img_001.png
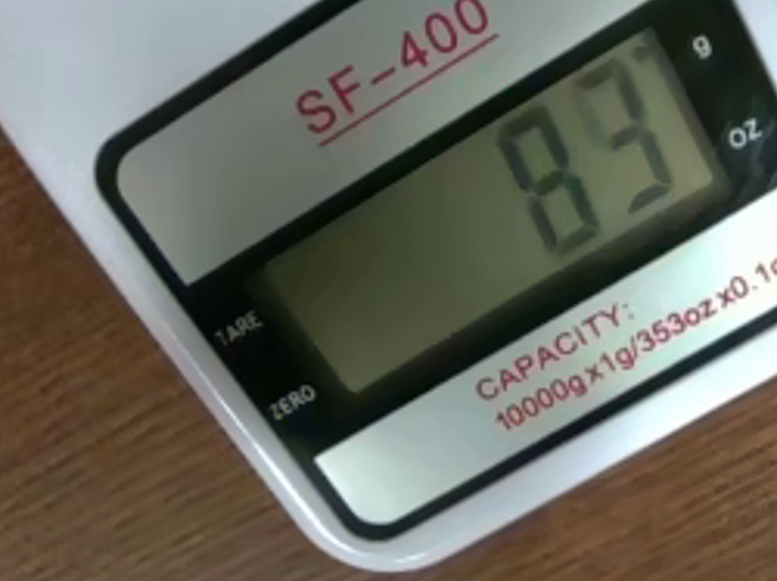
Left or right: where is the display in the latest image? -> right
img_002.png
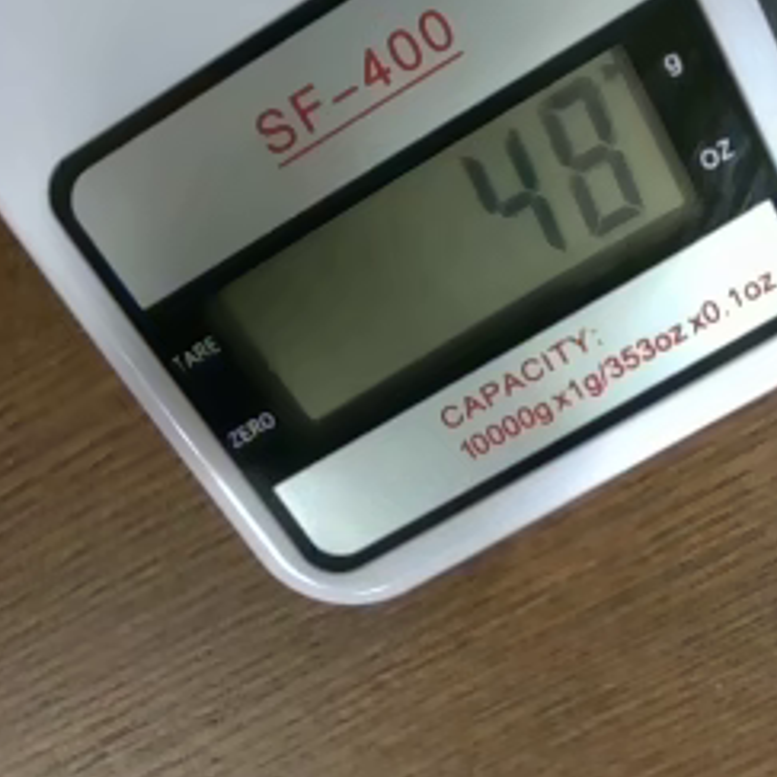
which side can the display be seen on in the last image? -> right
